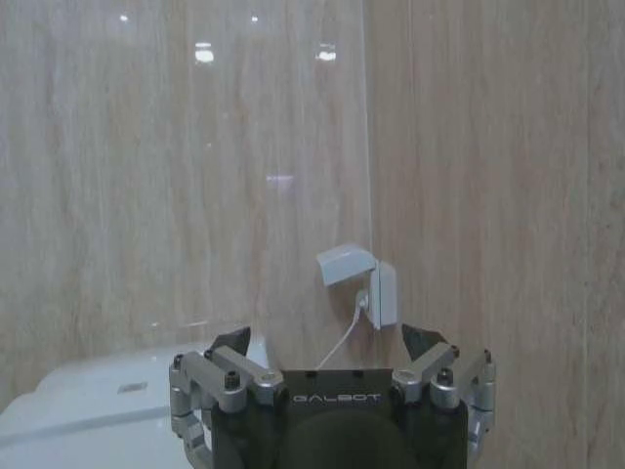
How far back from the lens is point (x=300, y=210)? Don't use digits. seven hundred sixty-two millimetres
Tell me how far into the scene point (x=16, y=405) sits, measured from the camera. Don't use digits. four hundred seventy-five millimetres
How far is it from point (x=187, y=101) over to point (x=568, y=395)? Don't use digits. seven hundred fifty-seven millimetres
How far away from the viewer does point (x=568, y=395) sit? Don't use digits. two hundred eighty-nine millimetres
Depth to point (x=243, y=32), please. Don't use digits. seven hundred twenty-two millimetres
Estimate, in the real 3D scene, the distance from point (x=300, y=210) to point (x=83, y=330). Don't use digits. five hundred twenty-nine millimetres
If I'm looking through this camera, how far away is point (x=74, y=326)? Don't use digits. six hundred ninety-six millimetres
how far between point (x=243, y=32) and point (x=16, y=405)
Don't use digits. six hundred sixty-five millimetres
